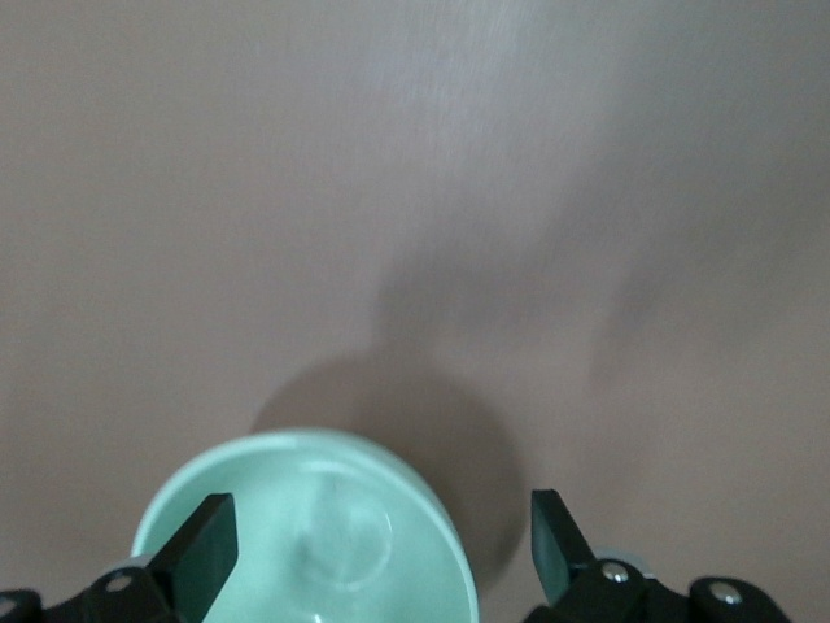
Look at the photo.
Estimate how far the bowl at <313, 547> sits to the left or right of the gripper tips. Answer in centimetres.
3.7cm left to line up with the bowl at <313, 547>.
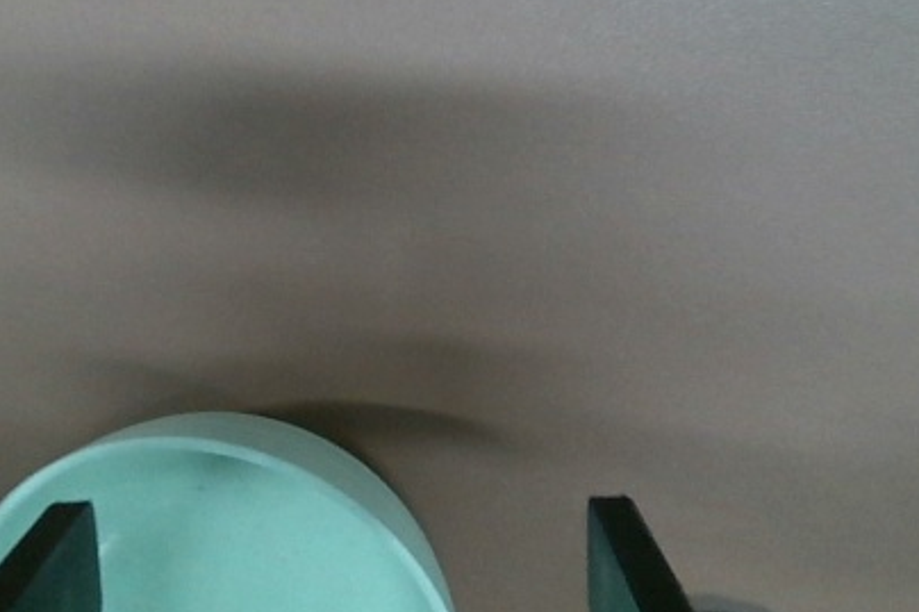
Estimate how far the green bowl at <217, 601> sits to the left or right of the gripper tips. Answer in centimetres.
4.5cm left to line up with the green bowl at <217, 601>.
